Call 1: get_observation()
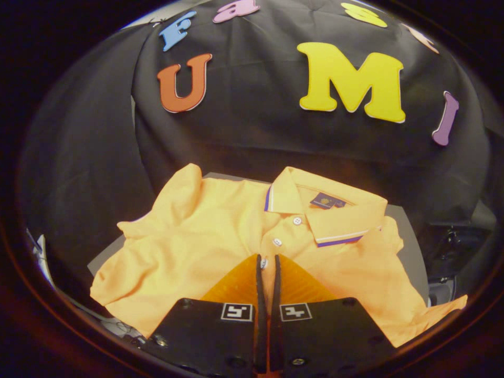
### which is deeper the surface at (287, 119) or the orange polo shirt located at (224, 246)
The surface at (287, 119).

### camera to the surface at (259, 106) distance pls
About 19.7 in.

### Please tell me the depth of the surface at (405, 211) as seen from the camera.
About 21.1 in.

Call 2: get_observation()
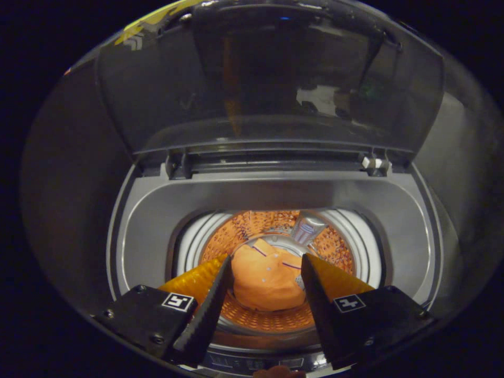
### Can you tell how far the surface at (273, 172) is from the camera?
About 6.4 in.

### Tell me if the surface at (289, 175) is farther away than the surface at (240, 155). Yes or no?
No.

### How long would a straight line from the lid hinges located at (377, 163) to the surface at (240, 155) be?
About 6.2 in.

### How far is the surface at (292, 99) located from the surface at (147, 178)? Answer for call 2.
About 7.4 in.

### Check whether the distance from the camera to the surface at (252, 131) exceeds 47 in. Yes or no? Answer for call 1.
No.

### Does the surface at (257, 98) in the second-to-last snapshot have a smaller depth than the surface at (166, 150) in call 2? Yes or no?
No.

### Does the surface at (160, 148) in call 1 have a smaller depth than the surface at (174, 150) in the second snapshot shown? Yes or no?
No.

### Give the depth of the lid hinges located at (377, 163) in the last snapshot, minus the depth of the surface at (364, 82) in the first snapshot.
-6.6 in.

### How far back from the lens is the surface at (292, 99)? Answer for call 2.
About 5.4 in.

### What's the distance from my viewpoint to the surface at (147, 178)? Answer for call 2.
About 7.0 in.

